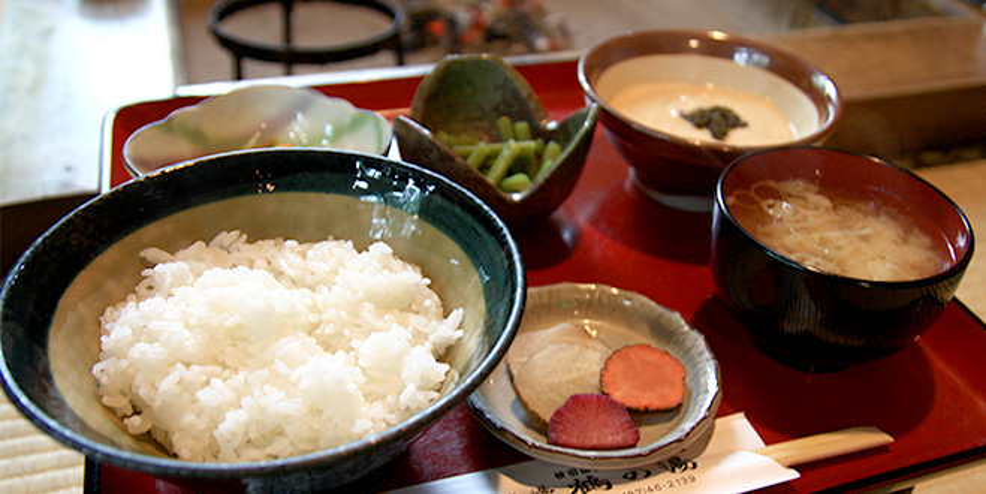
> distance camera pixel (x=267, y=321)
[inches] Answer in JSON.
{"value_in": 11.4}
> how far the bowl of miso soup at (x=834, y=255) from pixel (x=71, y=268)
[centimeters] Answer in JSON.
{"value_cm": 28.7}
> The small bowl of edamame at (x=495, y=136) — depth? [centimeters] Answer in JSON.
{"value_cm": 47.3}
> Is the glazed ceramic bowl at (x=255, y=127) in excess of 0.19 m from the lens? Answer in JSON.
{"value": true}
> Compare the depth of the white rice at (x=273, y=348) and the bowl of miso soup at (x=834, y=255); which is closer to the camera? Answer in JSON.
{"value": "white rice"}
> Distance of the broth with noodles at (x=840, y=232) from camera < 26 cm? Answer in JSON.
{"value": false}
